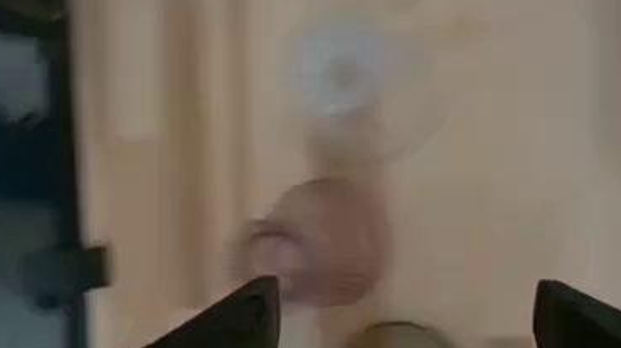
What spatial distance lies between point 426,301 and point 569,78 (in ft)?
0.45

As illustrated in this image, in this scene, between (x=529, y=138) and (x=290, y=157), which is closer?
(x=529, y=138)

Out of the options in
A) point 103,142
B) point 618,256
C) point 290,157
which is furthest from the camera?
point 103,142

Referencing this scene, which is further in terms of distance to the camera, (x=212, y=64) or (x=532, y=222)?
(x=212, y=64)

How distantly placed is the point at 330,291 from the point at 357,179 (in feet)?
0.21

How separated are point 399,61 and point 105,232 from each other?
19.9 cm

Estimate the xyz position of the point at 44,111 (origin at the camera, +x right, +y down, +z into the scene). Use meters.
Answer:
(-0.159, -0.037, 0.345)

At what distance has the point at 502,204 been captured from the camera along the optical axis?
273 mm

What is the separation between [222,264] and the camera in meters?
0.31

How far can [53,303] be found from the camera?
0.34m

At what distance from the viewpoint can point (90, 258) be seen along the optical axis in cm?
33.2

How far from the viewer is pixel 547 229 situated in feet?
0.88

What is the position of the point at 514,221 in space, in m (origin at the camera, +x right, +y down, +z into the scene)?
(0.105, 0.024, 0.271)

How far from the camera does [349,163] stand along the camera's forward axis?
295mm

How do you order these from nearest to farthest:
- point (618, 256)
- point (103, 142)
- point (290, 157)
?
point (618, 256) < point (290, 157) < point (103, 142)

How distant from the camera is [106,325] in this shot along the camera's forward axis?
332 mm

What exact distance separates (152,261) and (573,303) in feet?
0.91

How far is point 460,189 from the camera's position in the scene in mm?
279

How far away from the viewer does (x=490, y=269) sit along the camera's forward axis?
0.27m

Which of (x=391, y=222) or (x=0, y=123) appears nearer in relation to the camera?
(x=391, y=222)

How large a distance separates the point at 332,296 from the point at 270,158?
8.4 centimetres

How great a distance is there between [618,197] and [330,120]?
0.15 metres

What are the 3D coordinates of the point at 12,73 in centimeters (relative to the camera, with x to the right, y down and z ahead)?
(-18.0, -6.1, 35.0)
